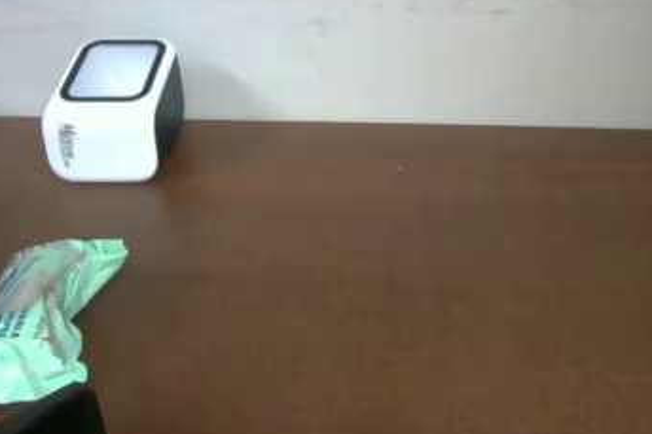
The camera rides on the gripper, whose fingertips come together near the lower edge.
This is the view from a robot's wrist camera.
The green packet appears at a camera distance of 30.6 cm.
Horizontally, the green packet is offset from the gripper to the left.
